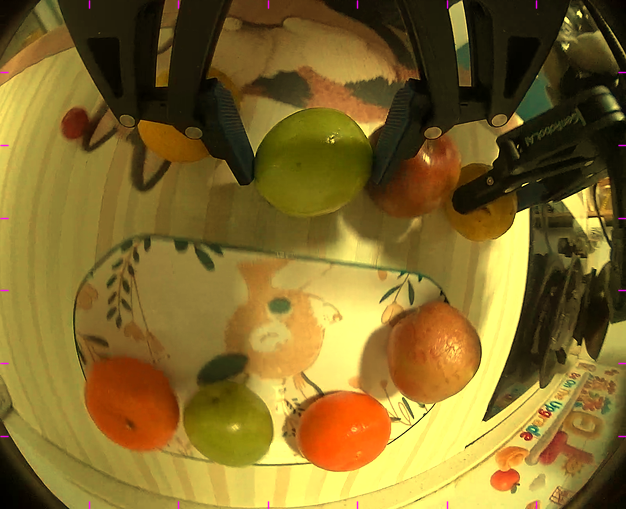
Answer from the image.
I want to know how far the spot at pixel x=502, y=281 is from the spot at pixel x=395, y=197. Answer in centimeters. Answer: 20.8 cm
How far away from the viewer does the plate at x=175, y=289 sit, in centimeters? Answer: 12.1 cm
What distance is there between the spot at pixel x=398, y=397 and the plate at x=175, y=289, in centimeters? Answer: 18.5 cm
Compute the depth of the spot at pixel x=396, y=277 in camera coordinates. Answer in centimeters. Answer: 14.4 cm
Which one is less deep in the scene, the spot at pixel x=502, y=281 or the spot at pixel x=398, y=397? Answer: the spot at pixel x=398, y=397
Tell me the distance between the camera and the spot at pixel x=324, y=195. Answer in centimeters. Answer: 10.7 cm
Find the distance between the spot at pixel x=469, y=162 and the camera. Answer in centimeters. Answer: 19.6 cm
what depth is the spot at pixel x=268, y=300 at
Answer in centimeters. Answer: 13.6 cm
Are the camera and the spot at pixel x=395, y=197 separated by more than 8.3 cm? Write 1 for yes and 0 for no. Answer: 1
